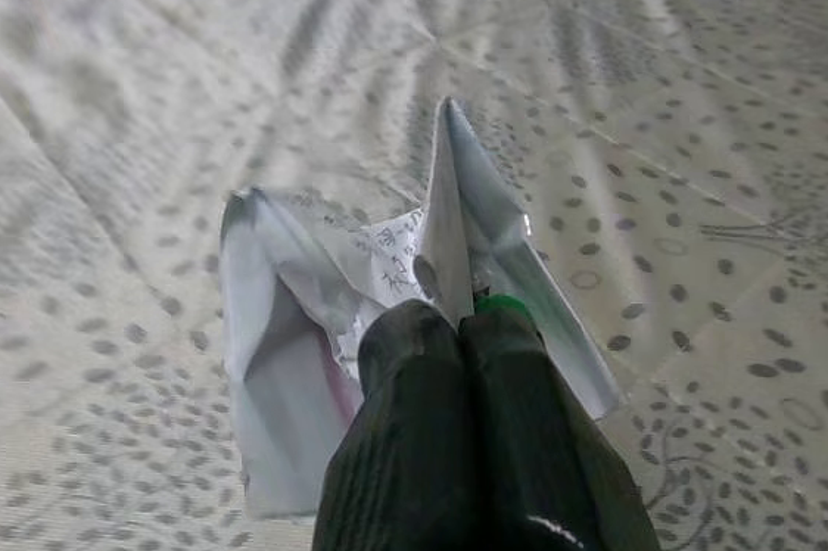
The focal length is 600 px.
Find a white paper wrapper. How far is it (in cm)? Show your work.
Pixel: (307, 289)
Edges: (226, 356), (535, 254)
Span in the image = √((535 - 226)² + (356 - 254)²) = 325 px
True span ≈ 6.6 cm
Distance = focal length · true span / span in the image = 600 · 6.6 / 325 = 12.2 cm
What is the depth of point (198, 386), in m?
0.181
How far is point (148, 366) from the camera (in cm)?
18.5
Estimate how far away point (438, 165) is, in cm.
12.2
